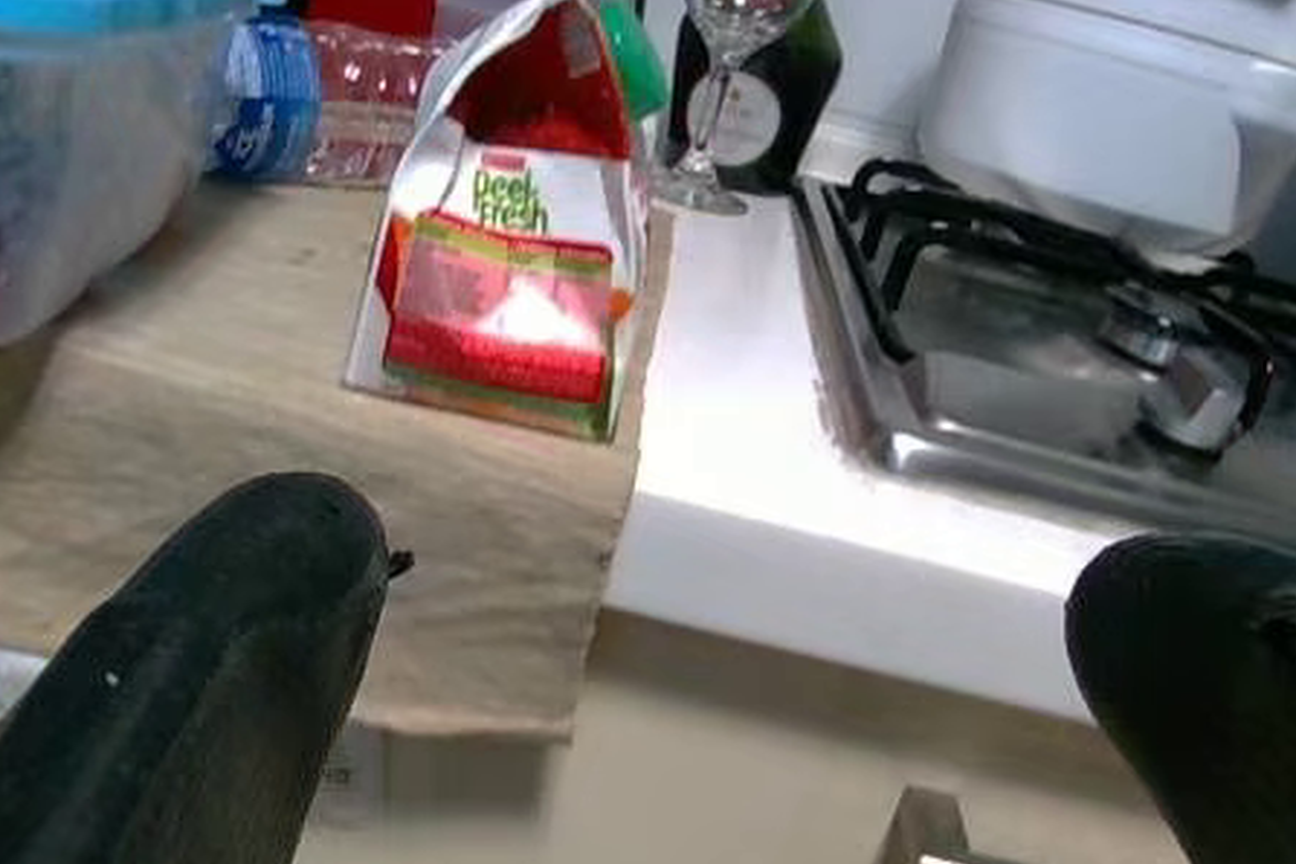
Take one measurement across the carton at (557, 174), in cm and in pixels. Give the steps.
True size ≈ 5.3 cm
Edge pixels: (412, 143), (641, 193)
Apparent size = √((641 - 412)² + (193 - 143)²) = 234 px
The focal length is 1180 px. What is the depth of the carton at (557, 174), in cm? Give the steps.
Depth = focal length × true size / apparent size = 1180 × 5.3 / 234 = 26.7 cm
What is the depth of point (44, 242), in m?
0.246
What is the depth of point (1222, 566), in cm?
8.5
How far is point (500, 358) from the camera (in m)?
0.275
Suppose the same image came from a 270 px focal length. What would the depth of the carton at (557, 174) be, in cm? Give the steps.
Depth = focal length × true size / apparent size = 270 × 5.3 / 234 = 6.1 cm
